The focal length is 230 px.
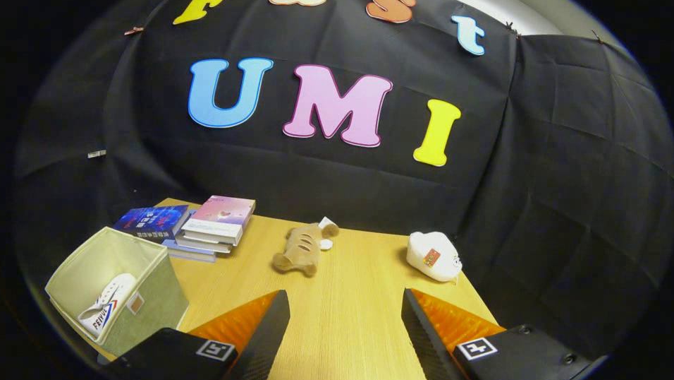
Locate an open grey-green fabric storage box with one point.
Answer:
(150, 292)

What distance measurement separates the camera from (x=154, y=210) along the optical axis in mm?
626

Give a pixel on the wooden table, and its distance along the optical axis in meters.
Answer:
(344, 362), 0.298 meters

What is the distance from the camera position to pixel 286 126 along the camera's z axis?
791mm

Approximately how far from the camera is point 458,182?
2.890 ft

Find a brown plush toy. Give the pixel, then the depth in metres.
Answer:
(302, 249), 0.587 metres

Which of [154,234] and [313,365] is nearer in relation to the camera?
[313,365]

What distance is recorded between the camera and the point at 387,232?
94.0 cm

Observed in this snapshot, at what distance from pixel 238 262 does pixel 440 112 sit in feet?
2.969

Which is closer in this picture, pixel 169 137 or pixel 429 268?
pixel 429 268

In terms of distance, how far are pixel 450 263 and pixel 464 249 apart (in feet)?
1.591

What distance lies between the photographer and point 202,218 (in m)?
0.594

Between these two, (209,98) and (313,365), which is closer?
(313,365)

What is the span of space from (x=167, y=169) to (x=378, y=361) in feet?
3.684

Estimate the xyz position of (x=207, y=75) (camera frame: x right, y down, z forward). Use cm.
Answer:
(-52.4, -52.9, 71.5)

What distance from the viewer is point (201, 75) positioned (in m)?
0.711

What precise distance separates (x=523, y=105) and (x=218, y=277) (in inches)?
51.34

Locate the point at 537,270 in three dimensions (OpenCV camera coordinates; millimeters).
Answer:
(720, 321, 548)

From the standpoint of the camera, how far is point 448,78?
738 millimetres

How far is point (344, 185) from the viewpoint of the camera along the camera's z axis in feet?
2.852
